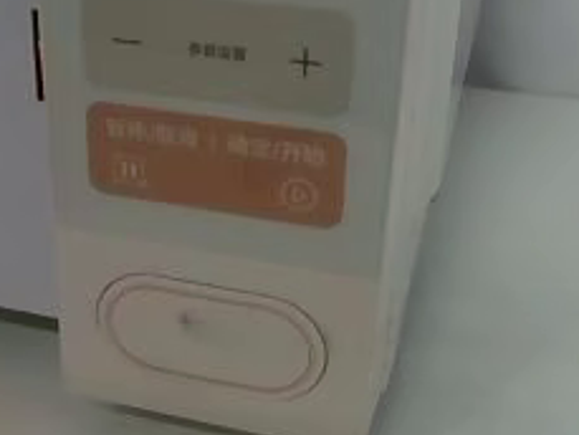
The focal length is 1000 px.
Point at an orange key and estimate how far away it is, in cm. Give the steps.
Position in the image: (213, 163)
Edge pixels: (87, 146), (345, 183)
Span in the image = √((345 − 87)² + (183 − 146)²) = 261 px
Actual span ≈ 5.9 cm
Distance from the camera = focal length × actual span ÷ span in the image = 1000 × 5.9 ÷ 261 = 22.6 cm
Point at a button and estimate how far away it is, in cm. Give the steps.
Position in the image: (208, 337)
Edge pixels: (96, 313), (325, 357)
Span in the image = √((325 − 96)² + (357 − 313)²) = 233 px
Actual span ≈ 5.7 cm
Distance from the camera = focal length × actual span ÷ span in the image = 1000 × 5.7 ÷ 233 = 24.5 cm
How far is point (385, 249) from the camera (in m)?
0.216
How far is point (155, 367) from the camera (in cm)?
25.1
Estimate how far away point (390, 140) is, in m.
0.204
